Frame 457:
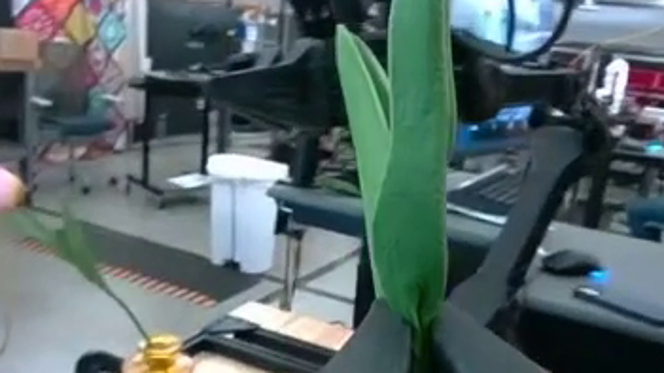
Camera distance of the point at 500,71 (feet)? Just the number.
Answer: 1.9
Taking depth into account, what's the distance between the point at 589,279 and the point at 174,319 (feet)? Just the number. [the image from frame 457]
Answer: 7.6
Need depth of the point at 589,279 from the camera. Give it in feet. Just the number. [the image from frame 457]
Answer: 3.6
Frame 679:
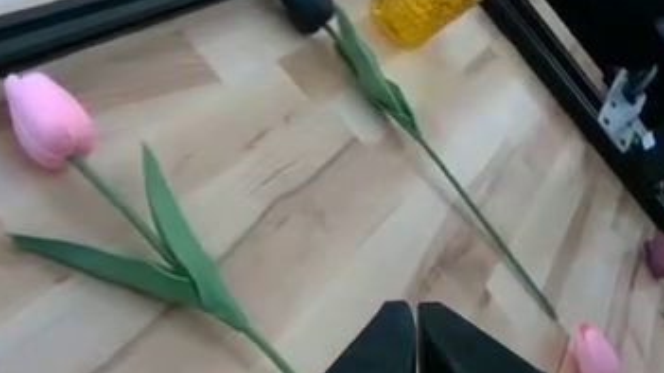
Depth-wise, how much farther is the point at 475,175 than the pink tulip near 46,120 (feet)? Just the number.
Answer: 0.8
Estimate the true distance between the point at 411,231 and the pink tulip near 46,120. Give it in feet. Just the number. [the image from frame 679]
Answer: 0.8
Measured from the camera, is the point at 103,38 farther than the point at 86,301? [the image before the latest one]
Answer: Yes.
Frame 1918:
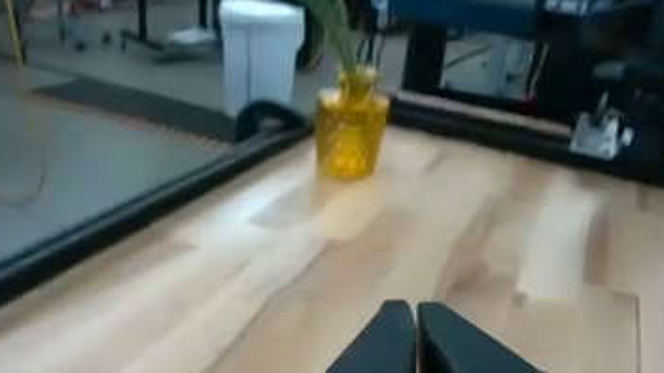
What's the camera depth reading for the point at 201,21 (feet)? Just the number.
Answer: 17.8
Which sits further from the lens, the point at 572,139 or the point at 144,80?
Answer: point at 144,80
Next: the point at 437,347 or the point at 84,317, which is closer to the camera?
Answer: point at 437,347
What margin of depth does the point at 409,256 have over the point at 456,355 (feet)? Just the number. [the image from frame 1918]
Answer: 1.3
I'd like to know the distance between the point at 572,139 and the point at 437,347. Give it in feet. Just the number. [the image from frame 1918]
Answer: 2.4
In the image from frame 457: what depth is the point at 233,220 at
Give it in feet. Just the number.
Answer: 12.1
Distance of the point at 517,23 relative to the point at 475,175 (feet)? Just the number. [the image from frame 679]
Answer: 0.9
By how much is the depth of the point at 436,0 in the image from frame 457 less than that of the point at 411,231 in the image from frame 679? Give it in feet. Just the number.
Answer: 1.1
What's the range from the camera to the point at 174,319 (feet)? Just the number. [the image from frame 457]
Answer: 9.8
